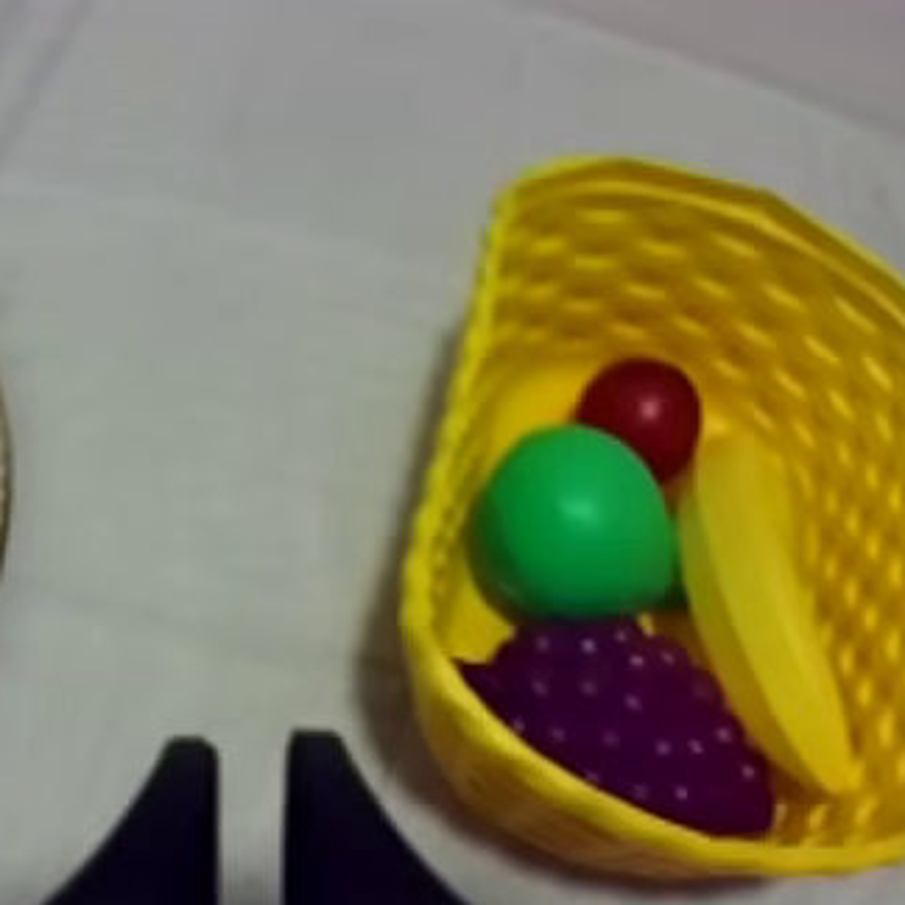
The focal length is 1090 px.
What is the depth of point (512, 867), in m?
0.330
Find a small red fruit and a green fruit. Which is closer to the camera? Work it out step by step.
Small red fruit: pixel (643, 409), depth: about 35.8 cm
Green fruit: pixel (574, 523), depth: about 32.5 cm
Compare the depths: 32.5 < 35.8
Closer to the camera: green fruit
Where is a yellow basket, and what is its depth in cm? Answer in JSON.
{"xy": [889, 364], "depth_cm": 33.5}
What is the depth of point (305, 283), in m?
0.420
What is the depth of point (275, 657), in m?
0.355
